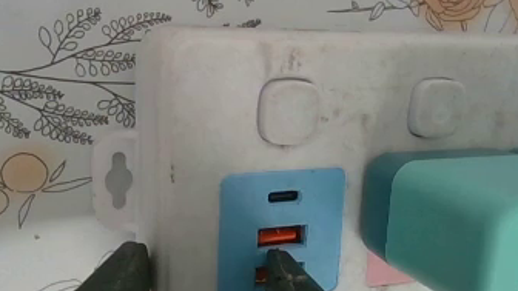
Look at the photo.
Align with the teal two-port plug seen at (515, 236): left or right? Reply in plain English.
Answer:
Relative to the gripper, the teal two-port plug seen at (515, 236) is on the right.
